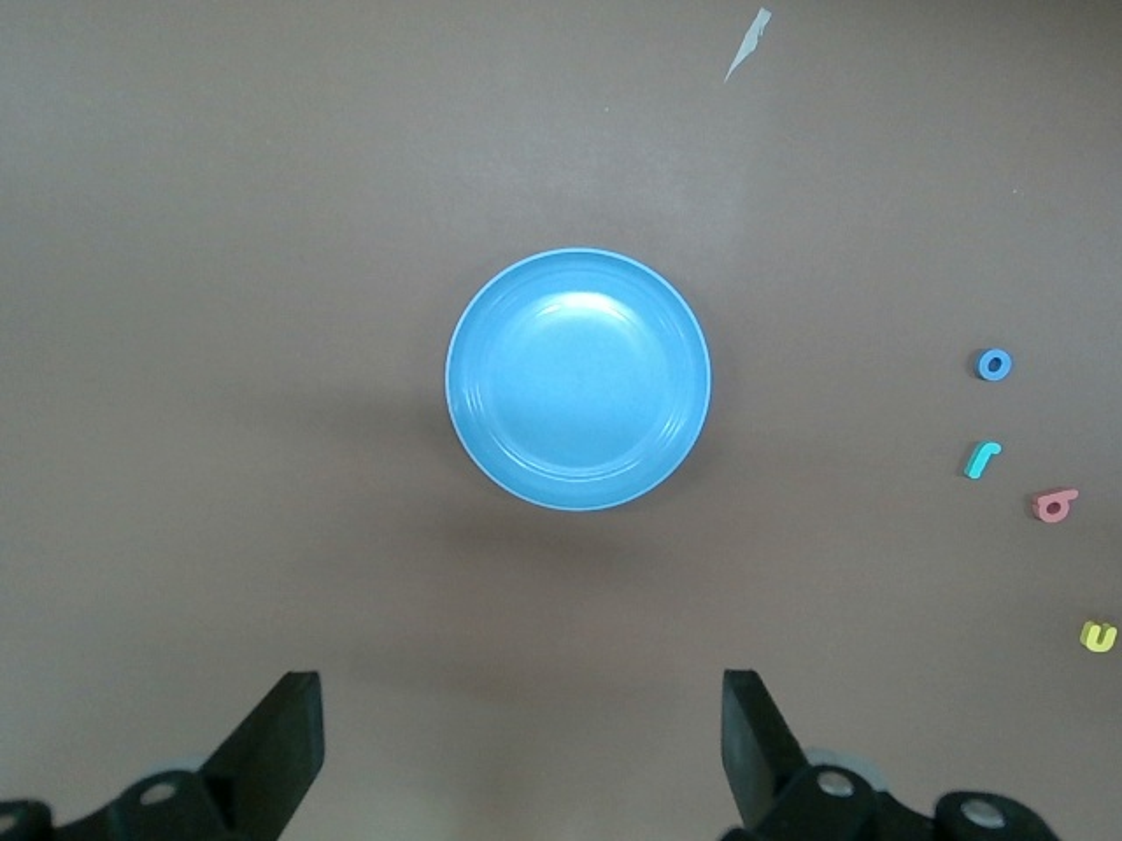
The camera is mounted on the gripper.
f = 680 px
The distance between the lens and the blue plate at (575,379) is 52 cm.
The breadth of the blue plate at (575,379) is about 20 cm.
